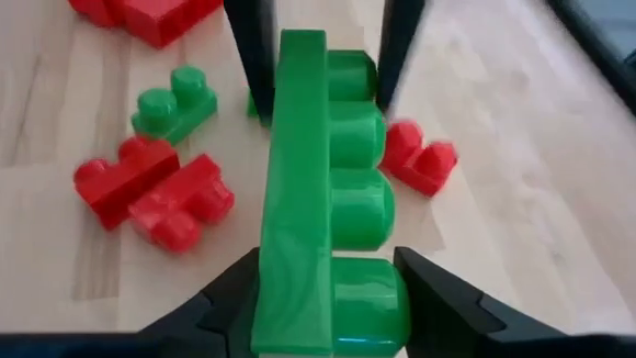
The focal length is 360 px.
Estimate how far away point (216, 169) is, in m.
0.241
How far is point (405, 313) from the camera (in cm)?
8.9
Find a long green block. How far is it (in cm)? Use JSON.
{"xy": [331, 312], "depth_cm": 8.3}
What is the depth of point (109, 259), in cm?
22.9
